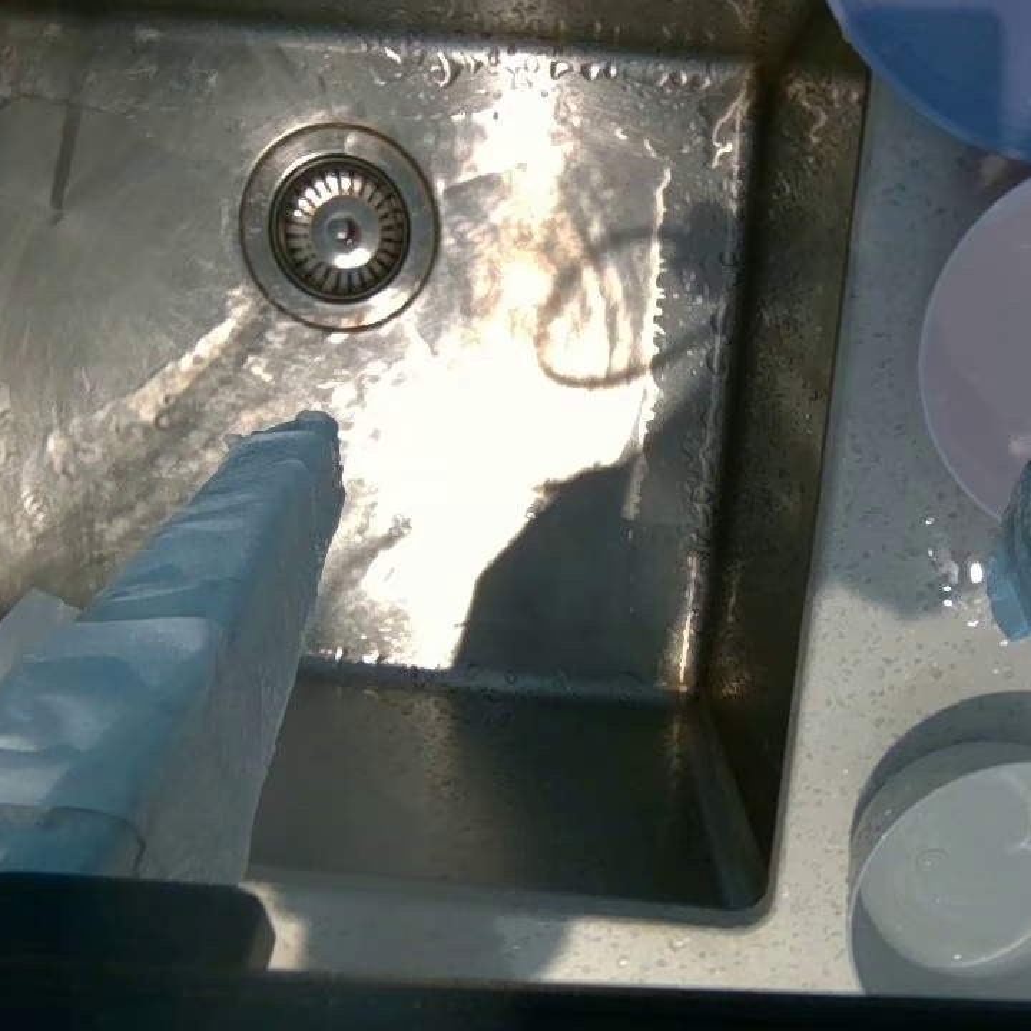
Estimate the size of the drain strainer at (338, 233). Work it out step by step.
True size ≈ 11.6 cm
Opposite edges: (338, 126), (338, 328)
Size in the image = 328 - 126 = 202 px
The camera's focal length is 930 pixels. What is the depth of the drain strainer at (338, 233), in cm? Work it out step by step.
Distance = focal length * true size / size in the image = 930 * 11.6 / 202 = 53.4 cm
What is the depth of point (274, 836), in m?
0.414
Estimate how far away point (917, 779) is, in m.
0.325
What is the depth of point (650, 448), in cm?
55.0
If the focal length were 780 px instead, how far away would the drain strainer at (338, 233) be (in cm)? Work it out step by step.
Distance = focal length * true size / size in the image = 780 * 11.6 / 202 = 44.8 cm
